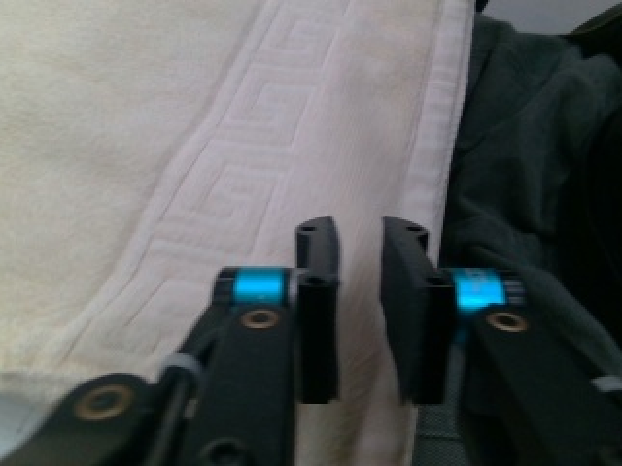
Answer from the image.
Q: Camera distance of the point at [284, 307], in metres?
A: ~0.072m
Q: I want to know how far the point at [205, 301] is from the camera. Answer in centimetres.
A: ~13.9cm
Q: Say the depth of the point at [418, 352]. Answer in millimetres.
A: ~78mm
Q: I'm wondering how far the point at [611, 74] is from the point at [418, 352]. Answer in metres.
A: ~0.309m
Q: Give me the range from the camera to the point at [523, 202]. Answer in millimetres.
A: ~249mm
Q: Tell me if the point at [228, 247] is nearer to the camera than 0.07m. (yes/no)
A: No
